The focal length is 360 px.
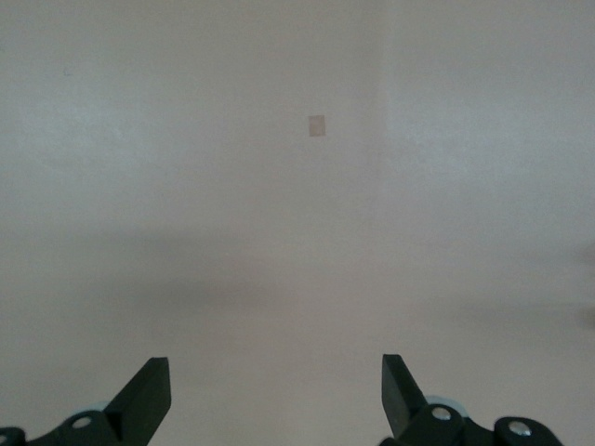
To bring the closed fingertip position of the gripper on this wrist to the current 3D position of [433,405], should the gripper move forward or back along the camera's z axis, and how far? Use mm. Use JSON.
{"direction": "back", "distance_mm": 56}

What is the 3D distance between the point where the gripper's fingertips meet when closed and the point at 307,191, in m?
0.388

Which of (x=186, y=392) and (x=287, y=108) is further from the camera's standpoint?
(x=186, y=392)

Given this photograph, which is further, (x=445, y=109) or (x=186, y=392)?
(x=186, y=392)

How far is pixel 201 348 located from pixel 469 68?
58.1cm

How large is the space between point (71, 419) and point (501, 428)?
12.1 centimetres

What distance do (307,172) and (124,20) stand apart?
0.340 meters

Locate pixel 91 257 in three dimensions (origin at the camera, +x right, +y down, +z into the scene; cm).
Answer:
(-32.3, 4.8, 55.3)

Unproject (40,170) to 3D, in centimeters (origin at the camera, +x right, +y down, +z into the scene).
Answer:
(-39.2, -8.5, 53.9)

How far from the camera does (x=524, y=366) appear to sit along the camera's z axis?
562 mm

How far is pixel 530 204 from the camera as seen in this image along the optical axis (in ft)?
1.744

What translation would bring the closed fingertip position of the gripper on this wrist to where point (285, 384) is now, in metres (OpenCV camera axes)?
(-0.013, 0.188, 0.407)

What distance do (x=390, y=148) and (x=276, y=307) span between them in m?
0.294

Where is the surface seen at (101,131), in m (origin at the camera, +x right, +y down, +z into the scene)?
(-0.294, -0.142, 0.530)

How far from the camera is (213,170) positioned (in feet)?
1.750

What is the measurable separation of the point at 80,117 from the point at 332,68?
1.237 ft

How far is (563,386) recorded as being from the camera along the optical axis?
1.853ft

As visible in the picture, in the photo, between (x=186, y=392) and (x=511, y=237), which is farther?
(x=186, y=392)

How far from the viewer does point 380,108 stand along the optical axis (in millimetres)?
518

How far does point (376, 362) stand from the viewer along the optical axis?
22.23 inches

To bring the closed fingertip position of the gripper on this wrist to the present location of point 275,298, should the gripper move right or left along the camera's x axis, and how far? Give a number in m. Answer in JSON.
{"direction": "left", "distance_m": 0.028}

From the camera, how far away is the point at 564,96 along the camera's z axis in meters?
0.512

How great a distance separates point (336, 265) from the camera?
547mm

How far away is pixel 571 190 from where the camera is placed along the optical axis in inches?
20.79

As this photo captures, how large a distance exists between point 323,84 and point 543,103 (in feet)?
1.045
